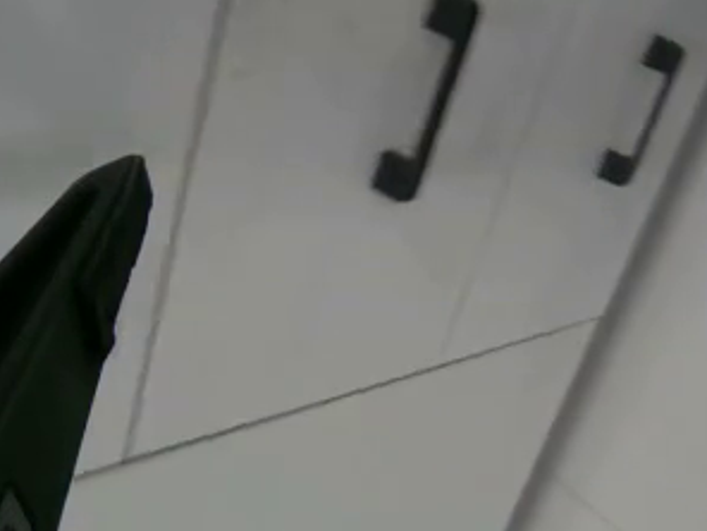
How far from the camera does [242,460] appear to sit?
0.413 metres

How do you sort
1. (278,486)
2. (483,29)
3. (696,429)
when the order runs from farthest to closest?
(696,429), (278,486), (483,29)

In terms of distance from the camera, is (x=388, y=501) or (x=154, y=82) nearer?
(x=154, y=82)

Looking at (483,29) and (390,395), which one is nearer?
(483,29)

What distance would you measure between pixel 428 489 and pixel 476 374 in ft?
0.292

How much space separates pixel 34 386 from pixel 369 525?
455 mm

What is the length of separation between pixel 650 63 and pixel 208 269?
11.77 inches

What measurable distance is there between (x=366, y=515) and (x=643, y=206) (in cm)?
28.0

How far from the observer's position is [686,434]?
0.707m

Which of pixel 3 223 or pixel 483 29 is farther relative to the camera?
pixel 483 29

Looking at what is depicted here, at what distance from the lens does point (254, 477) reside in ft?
1.396

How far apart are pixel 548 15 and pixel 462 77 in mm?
62

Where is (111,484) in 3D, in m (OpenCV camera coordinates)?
(-0.110, 0.099, 0.369)

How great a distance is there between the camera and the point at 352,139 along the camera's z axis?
0.355 meters

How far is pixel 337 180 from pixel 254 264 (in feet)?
0.176

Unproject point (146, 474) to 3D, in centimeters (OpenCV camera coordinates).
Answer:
(-9.7, 9.8, 37.9)

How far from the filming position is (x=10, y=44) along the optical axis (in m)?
0.252

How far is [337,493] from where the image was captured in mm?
477

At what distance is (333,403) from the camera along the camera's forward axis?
0.436 metres

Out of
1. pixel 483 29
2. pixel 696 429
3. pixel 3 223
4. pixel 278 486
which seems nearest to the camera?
pixel 3 223

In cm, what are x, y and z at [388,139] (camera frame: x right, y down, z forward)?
(1.6, -5.9, 36.8)

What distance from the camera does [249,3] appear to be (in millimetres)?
292

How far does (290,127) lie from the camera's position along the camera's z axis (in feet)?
1.086
